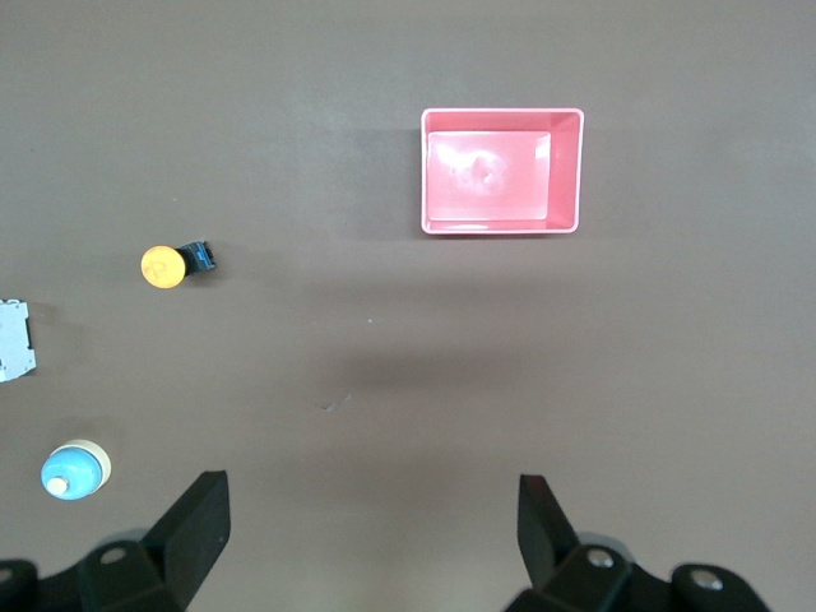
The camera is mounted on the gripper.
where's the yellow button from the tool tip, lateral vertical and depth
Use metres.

left by 0.211 m / up by 0.064 m / forward by 0.290 m

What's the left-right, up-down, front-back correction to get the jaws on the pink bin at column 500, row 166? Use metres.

right by 0.106 m / up by 0.165 m / forward by 0.365 m

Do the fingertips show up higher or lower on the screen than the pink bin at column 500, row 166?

lower

